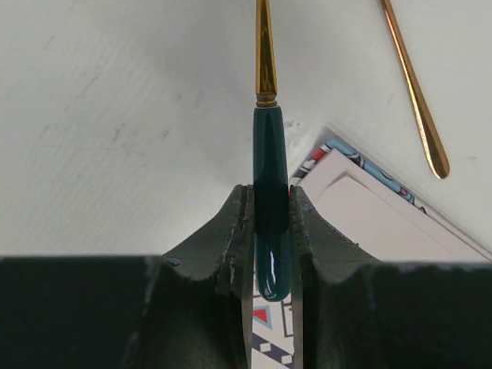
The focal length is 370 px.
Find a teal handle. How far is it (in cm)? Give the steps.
Position in the image: (269, 168)
Edges: (269, 108), (274, 301)
Size in pixels = sqrt((274 - 269)^2 + (301 - 108)^2) = 193 px
Actual size: about 7.8 cm
Depth = focal length * actual size / size in pixels = 370 * 7.8 / 193 = 15.0 cm
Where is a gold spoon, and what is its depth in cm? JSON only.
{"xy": [435, 154], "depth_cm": 21.9}
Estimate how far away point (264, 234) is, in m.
0.143
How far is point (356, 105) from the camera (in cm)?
20.8
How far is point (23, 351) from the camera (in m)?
0.029
